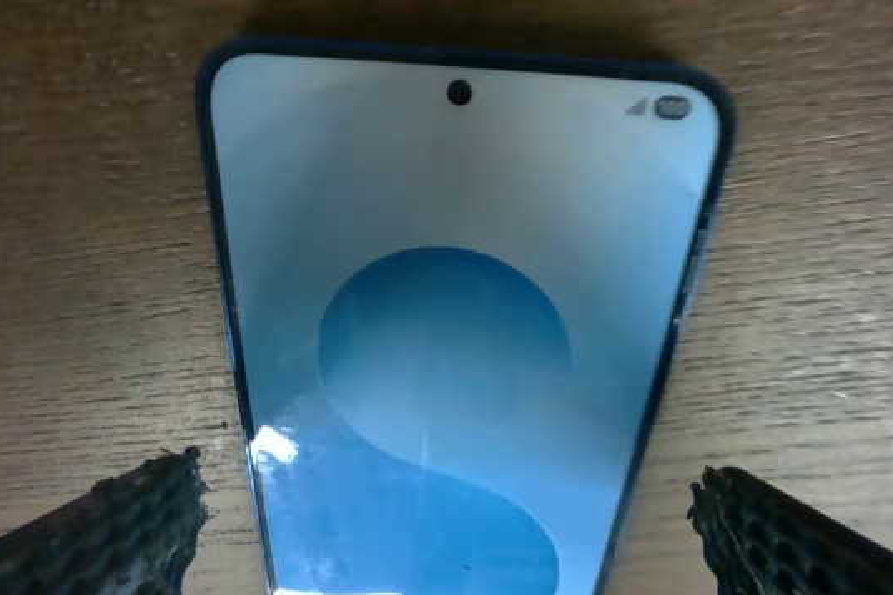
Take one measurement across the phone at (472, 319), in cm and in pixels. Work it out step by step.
Physical size ≈ 8.4 cm
Endpoints: (228, 319), (680, 319)
Size in the image = 680 - 228 = 452 px
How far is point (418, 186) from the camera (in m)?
0.088
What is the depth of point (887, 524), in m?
0.122
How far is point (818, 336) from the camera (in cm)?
10.4
